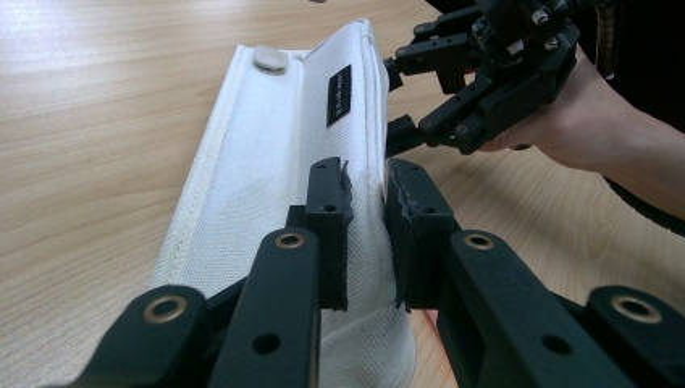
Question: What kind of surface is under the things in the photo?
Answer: A light wood-grain tabletop

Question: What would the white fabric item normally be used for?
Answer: Holding small items

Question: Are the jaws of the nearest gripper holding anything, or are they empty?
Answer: They are holding the edge of the white fabric item.

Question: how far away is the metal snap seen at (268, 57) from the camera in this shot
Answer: 26.4 cm

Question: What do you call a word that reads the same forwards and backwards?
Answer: A palindrome

